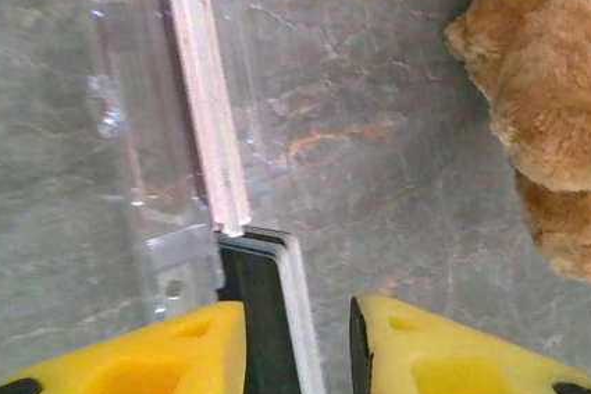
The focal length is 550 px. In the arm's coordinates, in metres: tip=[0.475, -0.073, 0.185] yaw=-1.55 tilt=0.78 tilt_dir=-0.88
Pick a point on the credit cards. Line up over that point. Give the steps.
Credit cards: pixel (270, 337)
Where the gripper would land: (54, 209)
Error right in the picture ≈ 0.049 m
Error up in the picture ≈ -0.039 m
Picture right, in the arm's axes = (cos(yaw), sin(yaw)) = (cos(-1.55), sin(-1.55)) = (0.021, -1.000)
Picture up, in the arm's axes = (-sin(yaw), cos(yaw)) = (1.000, 0.021)
Move = error right × picture right + error up × picture up = 0.049 × (0.021, -1.000) + (-0.039) × (1.000, 0.021) = (-0.038, -0.050) m
New position = tip + move = (0.475, -0.073) + (-0.038, -0.050) = (0.437, -0.123) m
Distance to move = √((-0.038)² + (-0.050)²) = 0.063 m
Lined up before the move (within 0.02 m)? 0.063 ≥ 0.02, so no
